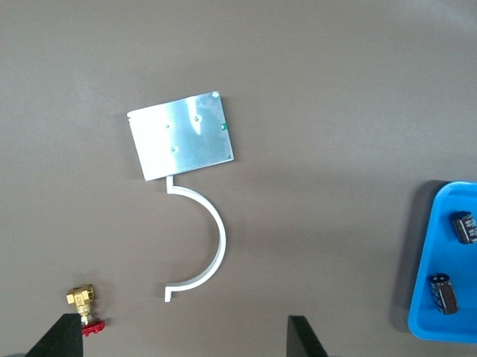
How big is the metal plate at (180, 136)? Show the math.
Real size ≈ 13.0 cm
Edge pixels: (136, 146), (226, 125)
Size in pixels = sqrt((226 - 136)^2 + (146 - 125)^2) = 92 px
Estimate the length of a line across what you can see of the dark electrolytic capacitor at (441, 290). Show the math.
Real size ≈ 6.8 cm
Edge pixels: (436, 273), (449, 314)
Size in pixels = sqrt((449 - 436)^2 + (314 - 273)^2) = 43 px
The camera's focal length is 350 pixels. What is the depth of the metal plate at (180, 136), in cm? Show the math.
Depth = focal length * real size / size in pixels = 350 * 13.0 / 92 = 49.5 cm
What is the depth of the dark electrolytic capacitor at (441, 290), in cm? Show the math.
Depth = focal length * real size / size in pixels = 350 * 6.8 / 43 = 55.3 cm
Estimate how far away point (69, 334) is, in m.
0.137
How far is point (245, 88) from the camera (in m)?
0.519
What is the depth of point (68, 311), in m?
0.565
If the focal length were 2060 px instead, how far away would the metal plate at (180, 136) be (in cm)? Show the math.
Depth = focal length * real size / size in pixels = 2060 * 13.0 / 92 = 291.1 cm
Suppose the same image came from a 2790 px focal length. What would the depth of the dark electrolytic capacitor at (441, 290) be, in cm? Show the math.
Depth = focal length * real size / size in pixels = 2790 * 6.8 / 43 = 441.2 cm
